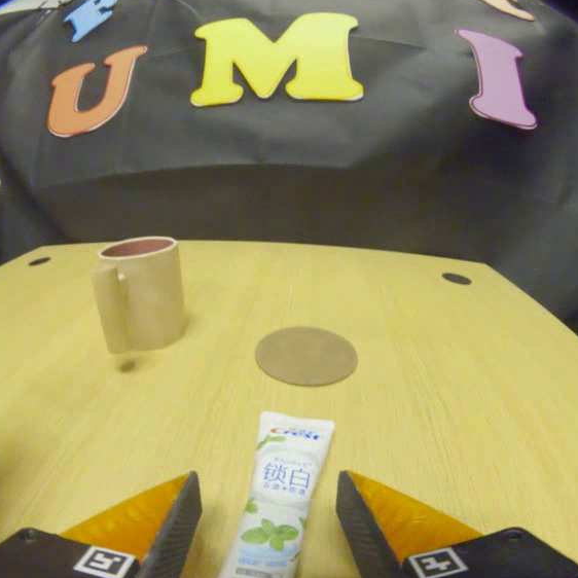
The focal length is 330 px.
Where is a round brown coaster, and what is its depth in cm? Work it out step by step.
Location: (305, 357)
Endpoints: (255, 356), (357, 356)
Size in pixels = 357 − 255 = 102 px
Physical size ≈ 9.6 cm
Distance from the camera = focal length × physical size ÷ size in pixels = 330 × 9.6 ÷ 102 = 31.1 cm
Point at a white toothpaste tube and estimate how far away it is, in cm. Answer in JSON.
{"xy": [275, 507], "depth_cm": 14.8}
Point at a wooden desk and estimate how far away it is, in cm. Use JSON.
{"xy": [488, 419], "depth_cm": 22.3}
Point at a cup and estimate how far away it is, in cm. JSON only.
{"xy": [139, 292], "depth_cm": 27.2}
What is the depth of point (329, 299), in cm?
41.9
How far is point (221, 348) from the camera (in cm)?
31.4
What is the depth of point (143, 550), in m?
0.08
